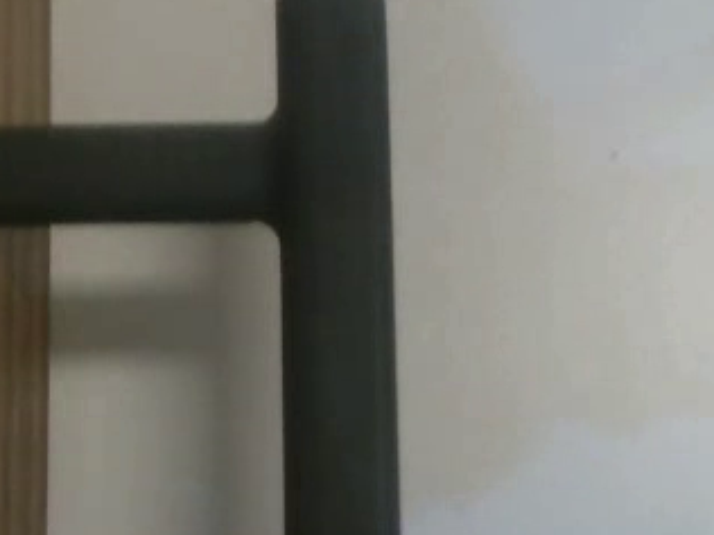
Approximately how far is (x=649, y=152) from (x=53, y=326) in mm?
114

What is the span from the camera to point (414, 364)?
24.7cm

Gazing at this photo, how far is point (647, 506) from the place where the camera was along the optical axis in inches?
9.56

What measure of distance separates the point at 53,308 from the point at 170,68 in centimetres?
5.0

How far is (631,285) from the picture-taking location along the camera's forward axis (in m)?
0.250

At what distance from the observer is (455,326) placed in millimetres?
248

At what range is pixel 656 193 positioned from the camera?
0.832ft

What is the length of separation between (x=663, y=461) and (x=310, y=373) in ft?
0.391

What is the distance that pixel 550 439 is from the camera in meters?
0.245

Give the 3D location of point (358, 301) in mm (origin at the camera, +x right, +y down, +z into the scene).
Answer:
(0, 4, 145)

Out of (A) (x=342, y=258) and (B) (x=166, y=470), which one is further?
(B) (x=166, y=470)

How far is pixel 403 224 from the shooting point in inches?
9.91

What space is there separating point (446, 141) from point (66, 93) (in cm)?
7.1

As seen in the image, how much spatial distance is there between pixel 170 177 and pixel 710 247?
13.0cm

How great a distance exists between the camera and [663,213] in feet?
0.830

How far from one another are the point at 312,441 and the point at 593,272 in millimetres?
119

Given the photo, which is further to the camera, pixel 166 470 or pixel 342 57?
pixel 166 470

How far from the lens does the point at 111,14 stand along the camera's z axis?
0.258 metres

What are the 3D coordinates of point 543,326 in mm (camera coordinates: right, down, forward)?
(34, 11, 248)

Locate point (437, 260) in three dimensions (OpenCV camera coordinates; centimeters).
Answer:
(1.5, -0.1, 25.0)

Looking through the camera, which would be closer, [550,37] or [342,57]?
[342,57]
